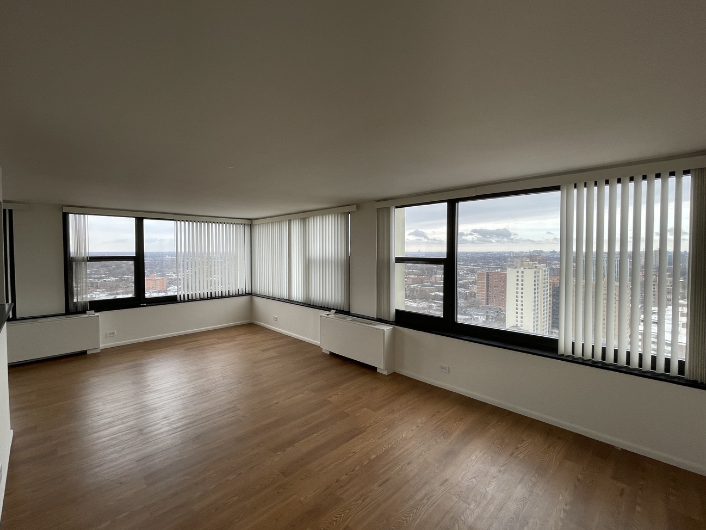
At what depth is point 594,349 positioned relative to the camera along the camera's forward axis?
10.3ft

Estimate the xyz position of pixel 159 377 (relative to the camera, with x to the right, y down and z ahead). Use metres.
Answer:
(-2.68, 1.55, 4.45)

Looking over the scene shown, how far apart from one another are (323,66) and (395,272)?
3729mm

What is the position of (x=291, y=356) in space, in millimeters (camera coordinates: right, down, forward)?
(-1016, 1511, 5369)

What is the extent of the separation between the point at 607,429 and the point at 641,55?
10.2 feet

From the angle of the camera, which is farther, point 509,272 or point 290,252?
point 290,252

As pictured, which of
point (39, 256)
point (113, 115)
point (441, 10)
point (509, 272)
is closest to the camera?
point (441, 10)

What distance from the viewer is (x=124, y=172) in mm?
3055

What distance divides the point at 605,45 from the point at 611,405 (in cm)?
306

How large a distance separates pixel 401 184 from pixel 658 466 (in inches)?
132

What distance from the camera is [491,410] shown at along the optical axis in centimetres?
360

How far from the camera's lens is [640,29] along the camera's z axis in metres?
1.07

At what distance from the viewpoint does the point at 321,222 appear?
5.86 m

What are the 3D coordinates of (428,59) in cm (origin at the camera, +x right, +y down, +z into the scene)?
(29, -79, 125)

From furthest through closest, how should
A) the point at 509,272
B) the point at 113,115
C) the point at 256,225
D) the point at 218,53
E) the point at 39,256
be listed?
the point at 256,225 → the point at 39,256 → the point at 509,272 → the point at 113,115 → the point at 218,53

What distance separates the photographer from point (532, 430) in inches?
126

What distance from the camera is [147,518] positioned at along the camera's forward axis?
211 centimetres

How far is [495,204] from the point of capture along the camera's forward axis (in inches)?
151

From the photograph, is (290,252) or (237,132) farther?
(290,252)

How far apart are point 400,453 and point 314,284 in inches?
147

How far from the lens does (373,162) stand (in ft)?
9.03

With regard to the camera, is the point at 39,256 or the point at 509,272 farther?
the point at 39,256

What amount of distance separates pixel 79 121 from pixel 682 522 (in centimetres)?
445
